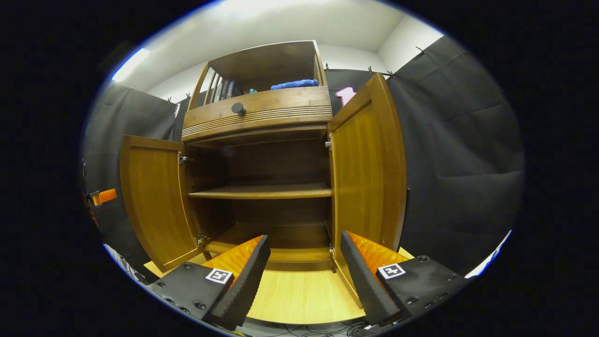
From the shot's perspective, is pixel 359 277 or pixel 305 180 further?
pixel 305 180

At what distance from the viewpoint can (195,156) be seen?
0.534 m

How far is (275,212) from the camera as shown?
0.831m

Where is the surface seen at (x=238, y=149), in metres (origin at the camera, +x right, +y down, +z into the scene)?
(-0.354, -0.147, 0.794)

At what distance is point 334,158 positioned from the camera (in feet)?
1.336

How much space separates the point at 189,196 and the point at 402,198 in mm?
664

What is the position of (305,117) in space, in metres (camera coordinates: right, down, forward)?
(0.017, -0.190, 0.432)

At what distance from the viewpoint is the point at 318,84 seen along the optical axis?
509mm

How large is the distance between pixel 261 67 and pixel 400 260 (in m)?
0.961

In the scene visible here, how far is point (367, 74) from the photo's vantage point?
0.928m

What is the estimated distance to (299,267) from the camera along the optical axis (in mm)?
529

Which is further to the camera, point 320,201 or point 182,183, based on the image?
point 320,201

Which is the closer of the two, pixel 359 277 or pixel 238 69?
pixel 359 277

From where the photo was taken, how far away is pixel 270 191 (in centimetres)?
51.7

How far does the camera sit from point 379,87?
5.65 inches

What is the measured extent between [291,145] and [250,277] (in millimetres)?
758

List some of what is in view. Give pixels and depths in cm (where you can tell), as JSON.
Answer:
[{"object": "floor", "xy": [300, 295]}, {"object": "cabinet", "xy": [262, 115], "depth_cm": 43.8}]

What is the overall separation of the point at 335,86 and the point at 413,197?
1.088 metres
